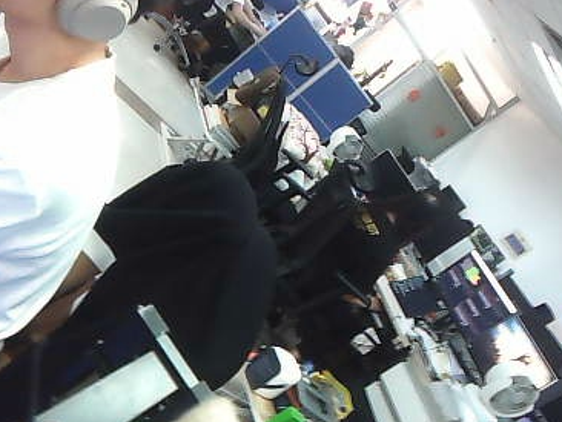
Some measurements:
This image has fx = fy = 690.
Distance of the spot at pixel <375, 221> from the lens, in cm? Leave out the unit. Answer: 343.2
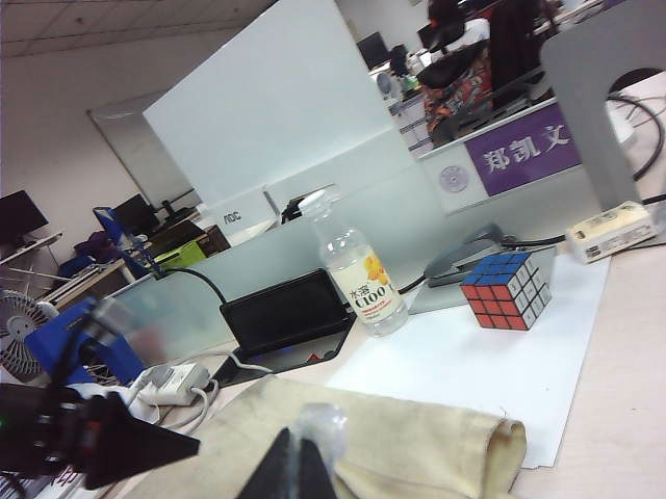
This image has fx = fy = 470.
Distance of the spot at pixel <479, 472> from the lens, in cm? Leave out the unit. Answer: 33.1
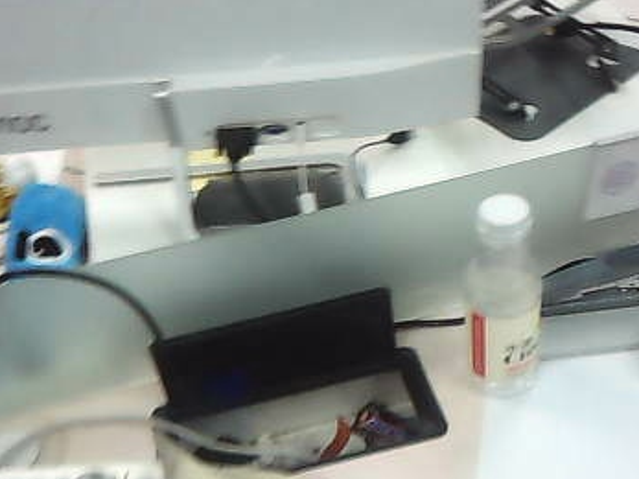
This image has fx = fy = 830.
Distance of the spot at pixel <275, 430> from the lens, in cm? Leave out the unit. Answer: 77.0
